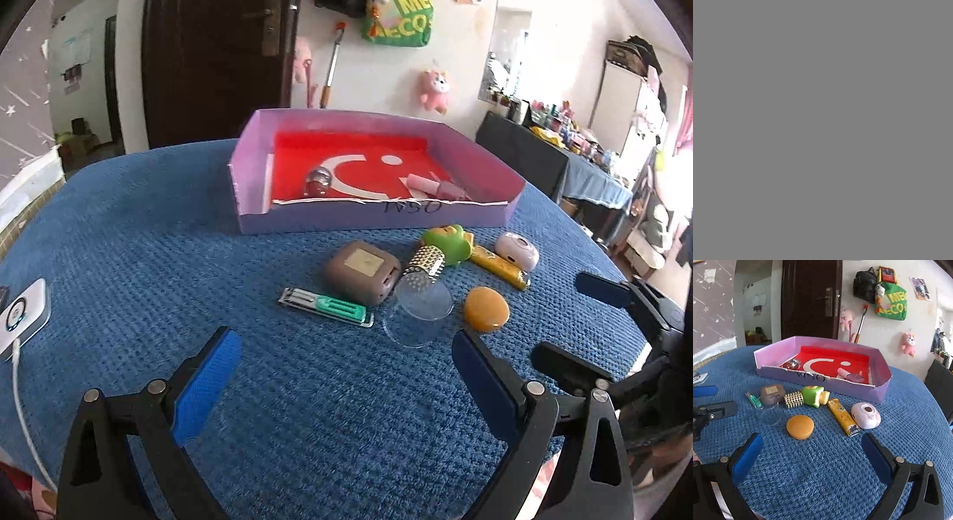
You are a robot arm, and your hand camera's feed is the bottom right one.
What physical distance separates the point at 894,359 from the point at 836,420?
1329 millimetres

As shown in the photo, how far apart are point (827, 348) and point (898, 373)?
294mm

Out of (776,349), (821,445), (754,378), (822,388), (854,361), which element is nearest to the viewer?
(821,445)

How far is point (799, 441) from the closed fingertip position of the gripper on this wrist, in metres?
0.045

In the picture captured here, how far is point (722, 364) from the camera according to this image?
377 millimetres

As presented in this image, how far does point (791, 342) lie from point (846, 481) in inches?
17.42

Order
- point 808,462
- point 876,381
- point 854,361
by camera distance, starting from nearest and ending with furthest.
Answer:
point 808,462 < point 876,381 < point 854,361

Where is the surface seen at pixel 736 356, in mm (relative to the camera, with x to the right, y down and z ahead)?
(-403, -167, 455)

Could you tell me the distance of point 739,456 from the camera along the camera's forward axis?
2.32 inches

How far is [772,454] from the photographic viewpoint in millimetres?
133

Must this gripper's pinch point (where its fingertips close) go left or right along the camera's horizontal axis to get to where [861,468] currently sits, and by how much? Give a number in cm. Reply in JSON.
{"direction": "right", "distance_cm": 6.1}

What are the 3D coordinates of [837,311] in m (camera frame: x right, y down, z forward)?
(0.131, -0.629, 0.839)

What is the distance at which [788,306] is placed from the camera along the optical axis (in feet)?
3.646

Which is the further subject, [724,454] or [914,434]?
[914,434]

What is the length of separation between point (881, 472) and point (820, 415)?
0.478 ft

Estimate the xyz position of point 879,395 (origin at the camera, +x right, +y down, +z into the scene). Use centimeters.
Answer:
(11.4, 0.9, 22.8)

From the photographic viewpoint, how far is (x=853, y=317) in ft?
3.638

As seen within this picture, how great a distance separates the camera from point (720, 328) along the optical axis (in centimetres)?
52.5

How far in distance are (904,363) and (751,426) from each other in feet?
4.896

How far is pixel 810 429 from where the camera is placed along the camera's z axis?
0.157 meters

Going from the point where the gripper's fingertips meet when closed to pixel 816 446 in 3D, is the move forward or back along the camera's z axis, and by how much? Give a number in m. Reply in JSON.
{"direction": "forward", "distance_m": 0.027}

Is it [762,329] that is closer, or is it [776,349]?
[776,349]

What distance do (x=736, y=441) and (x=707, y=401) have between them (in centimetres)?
16.8

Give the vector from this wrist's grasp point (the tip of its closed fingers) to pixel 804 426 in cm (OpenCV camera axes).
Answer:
(-1.5, 0.4, 3.4)

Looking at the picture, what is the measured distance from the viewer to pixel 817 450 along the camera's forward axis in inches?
5.78

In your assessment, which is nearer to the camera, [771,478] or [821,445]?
[771,478]

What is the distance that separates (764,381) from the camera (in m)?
0.279
